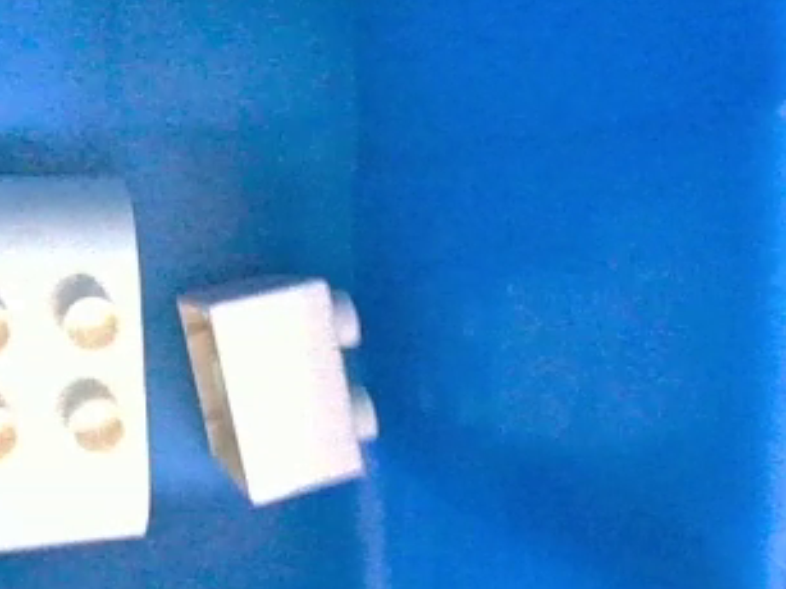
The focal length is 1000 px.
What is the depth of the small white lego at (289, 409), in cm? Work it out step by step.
True size ≈ 3.4 cm
Endpoints: (260, 280), (308, 489)
Apparent size = √((308 - 260)² + (489 - 280)²) = 214 px
Depth = focal length · true size / apparent size = 1000 · 3.4 / 214 = 15.9 cm
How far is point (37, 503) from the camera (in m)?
0.157
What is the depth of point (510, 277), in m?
0.135
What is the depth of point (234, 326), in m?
0.151
